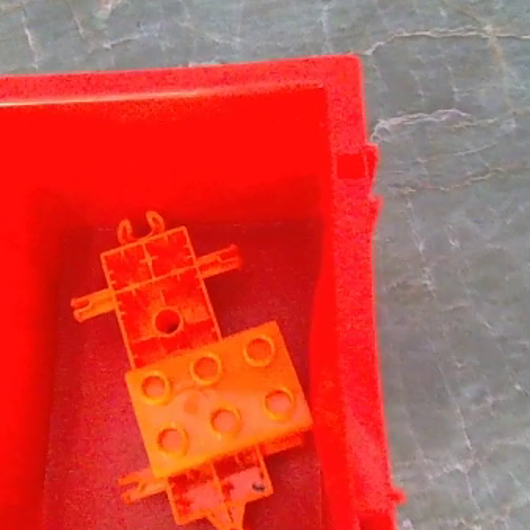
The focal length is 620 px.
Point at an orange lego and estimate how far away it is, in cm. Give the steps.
Pixel: (218, 402)
Edge pixels: (131, 397), (288, 353)
Size in pixels = sqrt((288 - 131)**2 + (397 - 353)**2) = 163 px
Physical size ~ 4.7 cm
Distance = focal length * physical size / size in pixels = 620 * 4.7 / 163 = 17.9 cm
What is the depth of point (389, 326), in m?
0.22
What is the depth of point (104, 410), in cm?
22.6
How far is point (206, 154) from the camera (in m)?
0.19
